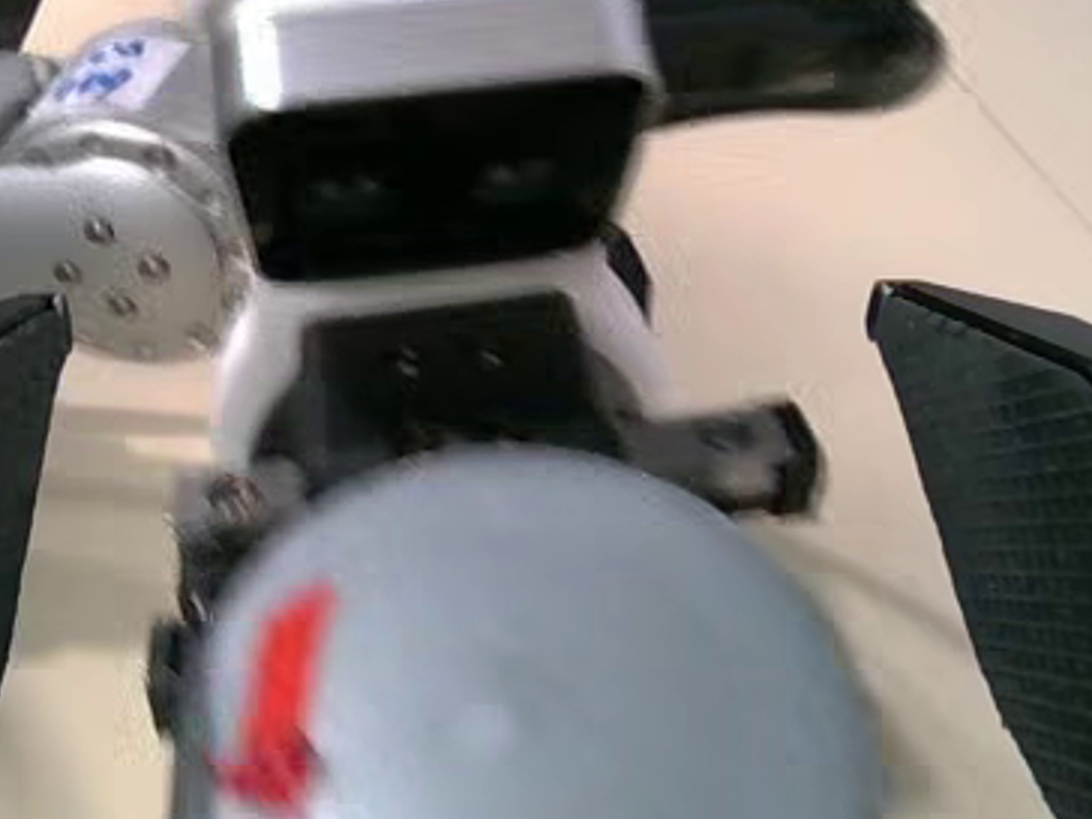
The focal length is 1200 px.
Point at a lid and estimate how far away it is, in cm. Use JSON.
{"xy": [523, 721], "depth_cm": 7.7}
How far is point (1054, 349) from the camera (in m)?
0.079
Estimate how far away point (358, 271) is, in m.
0.143
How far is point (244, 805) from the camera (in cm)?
7.5
